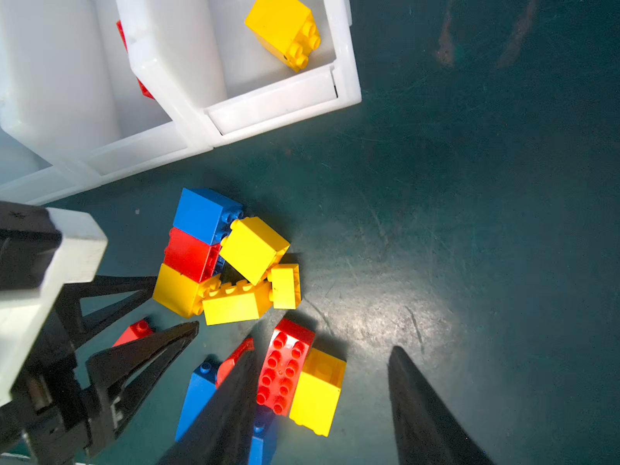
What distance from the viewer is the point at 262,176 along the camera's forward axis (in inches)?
8.98

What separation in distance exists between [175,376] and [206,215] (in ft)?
0.559

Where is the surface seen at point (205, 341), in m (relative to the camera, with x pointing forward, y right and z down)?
(0.261, -0.101, 0.099)

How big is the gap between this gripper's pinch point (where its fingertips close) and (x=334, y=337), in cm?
13.8

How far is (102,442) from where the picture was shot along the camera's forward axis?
0.186 meters

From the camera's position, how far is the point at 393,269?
209 mm

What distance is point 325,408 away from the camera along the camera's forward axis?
20.5 cm

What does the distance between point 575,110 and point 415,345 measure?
191 millimetres

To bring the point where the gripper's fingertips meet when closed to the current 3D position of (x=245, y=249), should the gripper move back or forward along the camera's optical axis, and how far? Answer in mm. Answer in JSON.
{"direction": "forward", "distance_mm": 109}

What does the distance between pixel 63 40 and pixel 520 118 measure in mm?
363

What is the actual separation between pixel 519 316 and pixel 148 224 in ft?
1.079

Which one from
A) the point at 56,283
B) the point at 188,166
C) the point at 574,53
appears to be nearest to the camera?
the point at 56,283

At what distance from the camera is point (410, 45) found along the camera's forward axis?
187 mm

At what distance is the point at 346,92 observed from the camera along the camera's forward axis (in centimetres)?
16.6

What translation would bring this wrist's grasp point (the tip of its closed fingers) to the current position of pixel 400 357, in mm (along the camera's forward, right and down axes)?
(-10, 28, -7)

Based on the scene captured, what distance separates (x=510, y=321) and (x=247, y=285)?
0.199 m

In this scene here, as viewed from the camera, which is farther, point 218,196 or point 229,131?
point 218,196

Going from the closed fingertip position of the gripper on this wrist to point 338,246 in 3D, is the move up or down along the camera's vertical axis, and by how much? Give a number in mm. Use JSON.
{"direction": "up", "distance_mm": 35}

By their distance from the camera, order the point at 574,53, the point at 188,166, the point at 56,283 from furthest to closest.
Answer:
the point at 188,166
the point at 574,53
the point at 56,283

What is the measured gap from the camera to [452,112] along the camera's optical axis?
0.185m

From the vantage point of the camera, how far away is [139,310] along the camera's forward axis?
277 mm

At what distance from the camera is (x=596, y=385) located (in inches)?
7.19

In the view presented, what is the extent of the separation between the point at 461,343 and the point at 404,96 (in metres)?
0.182

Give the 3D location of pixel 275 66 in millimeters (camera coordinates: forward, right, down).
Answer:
(211, -28, -130)

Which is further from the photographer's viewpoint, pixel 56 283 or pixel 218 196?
pixel 218 196

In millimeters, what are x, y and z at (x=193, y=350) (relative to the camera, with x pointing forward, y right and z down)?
(266, -115, 108)
